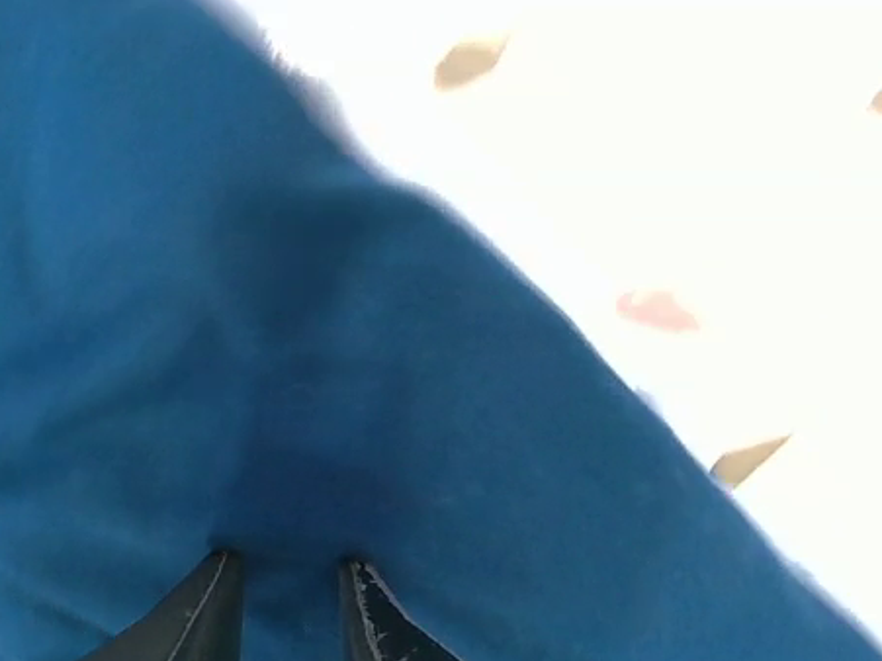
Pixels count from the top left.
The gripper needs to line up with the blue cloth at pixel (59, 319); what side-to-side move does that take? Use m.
About 0.044 m to the left.
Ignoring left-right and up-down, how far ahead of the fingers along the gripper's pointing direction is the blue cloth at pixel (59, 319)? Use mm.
Looks like 35 mm.
